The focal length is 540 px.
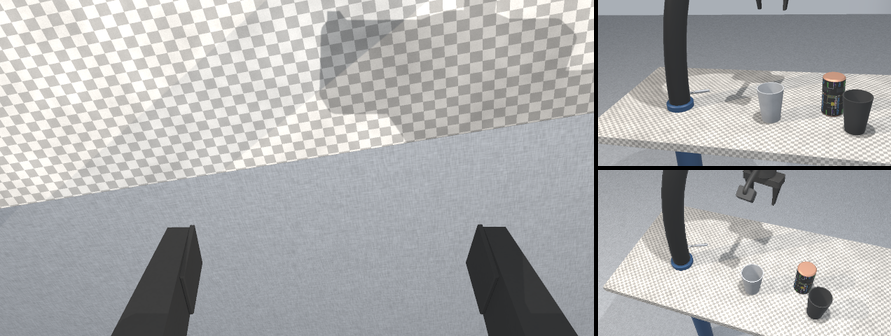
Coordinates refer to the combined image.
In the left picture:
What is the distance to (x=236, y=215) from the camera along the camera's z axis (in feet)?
5.365

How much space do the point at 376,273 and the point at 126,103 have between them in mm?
1458

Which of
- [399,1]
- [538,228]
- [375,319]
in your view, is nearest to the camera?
[399,1]

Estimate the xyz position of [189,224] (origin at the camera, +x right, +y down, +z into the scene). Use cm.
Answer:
(-33.2, 17.4, 166.0)

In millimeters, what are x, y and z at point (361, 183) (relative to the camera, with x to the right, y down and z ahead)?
(187, 45, 1548)

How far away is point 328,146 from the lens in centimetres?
50.0

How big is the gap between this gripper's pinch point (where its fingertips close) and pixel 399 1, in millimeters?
307

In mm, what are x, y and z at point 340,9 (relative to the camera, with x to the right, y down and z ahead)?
(34, -122, 415)

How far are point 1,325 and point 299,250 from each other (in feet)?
3.911

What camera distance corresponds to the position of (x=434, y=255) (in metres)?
1.748

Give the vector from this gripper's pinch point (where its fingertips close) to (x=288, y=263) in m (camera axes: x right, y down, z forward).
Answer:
(-0.039, 0.295, 1.627)

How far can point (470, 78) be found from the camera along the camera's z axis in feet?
1.484

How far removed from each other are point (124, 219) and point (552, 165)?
49.62 inches

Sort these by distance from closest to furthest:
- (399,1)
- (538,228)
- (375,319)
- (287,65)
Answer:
1. (399,1)
2. (287,65)
3. (538,228)
4. (375,319)

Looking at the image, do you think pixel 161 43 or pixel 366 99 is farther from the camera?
pixel 366 99

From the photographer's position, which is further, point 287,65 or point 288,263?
point 288,263

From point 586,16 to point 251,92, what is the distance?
272mm

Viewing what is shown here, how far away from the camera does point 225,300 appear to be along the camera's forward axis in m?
1.909

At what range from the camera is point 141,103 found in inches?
18.54

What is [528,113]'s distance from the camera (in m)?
0.475

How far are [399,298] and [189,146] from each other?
5.060 ft

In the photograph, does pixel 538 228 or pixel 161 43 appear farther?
pixel 538 228

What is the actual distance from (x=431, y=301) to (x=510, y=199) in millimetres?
521

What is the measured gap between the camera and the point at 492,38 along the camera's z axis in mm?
429

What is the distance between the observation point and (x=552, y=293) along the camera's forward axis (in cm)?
187.0

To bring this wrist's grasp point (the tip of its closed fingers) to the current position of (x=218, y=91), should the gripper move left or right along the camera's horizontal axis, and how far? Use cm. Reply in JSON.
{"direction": "left", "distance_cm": 7.8}

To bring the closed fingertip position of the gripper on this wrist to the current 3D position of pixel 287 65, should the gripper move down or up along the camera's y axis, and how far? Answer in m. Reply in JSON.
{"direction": "up", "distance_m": 0.106}
